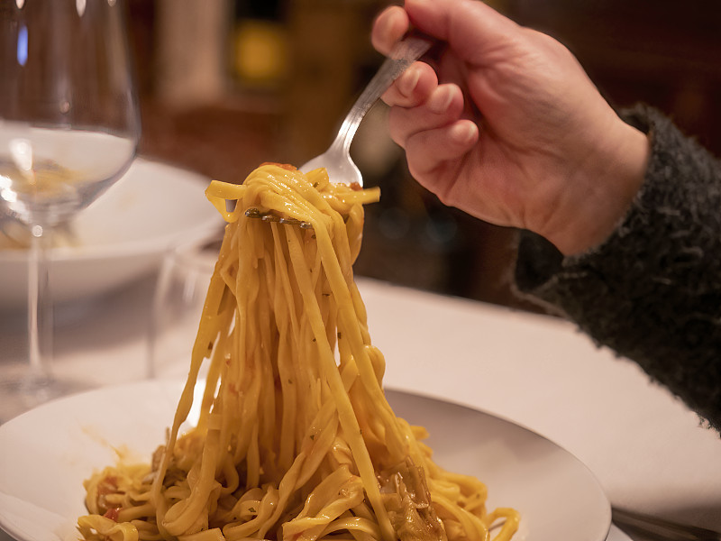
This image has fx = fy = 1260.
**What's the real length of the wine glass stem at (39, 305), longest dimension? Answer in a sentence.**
That's around 0.091 metres.

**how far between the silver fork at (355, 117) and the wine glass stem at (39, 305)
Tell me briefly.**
Just about 0.218 metres.

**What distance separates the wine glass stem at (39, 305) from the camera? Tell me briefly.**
0.719 metres.

